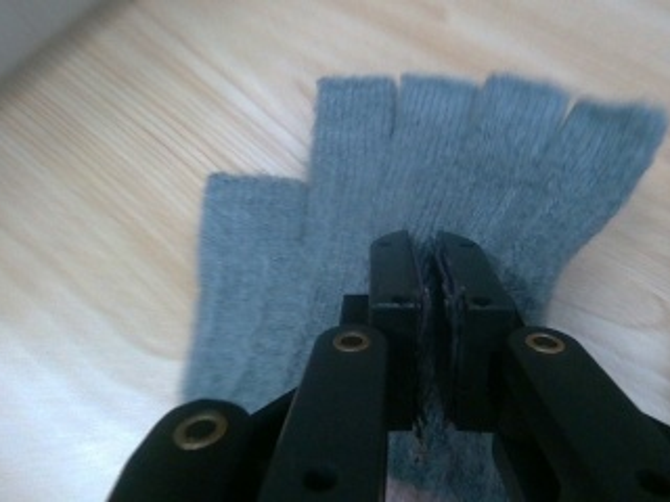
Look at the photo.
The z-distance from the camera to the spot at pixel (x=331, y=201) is 0.12 metres.
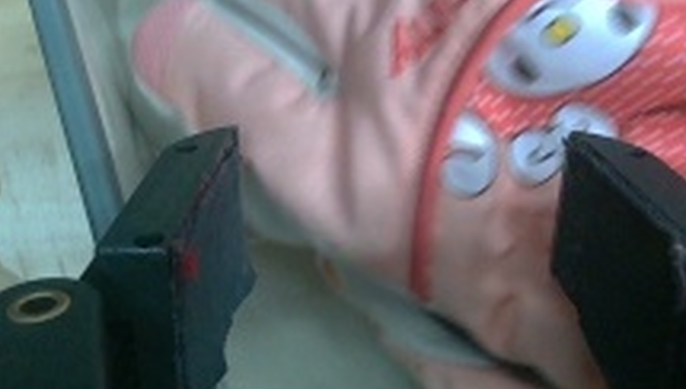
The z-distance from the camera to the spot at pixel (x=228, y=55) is 0.13 metres.
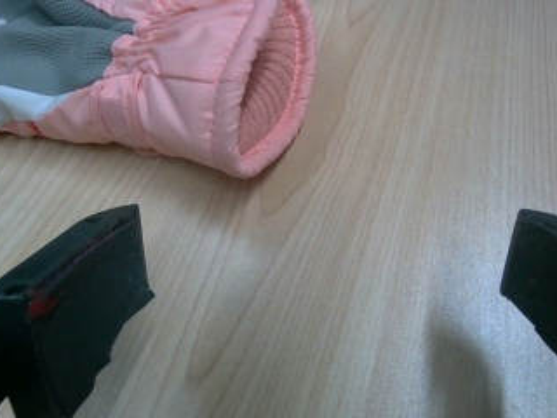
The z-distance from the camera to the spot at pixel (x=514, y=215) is 0.13 metres.
